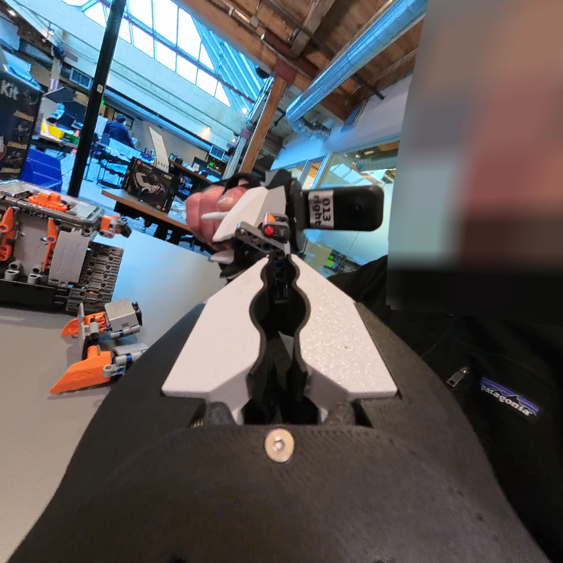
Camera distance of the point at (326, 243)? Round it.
~15 ft
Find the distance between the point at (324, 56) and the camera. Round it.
~11 ft
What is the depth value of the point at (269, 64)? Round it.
~12 ft
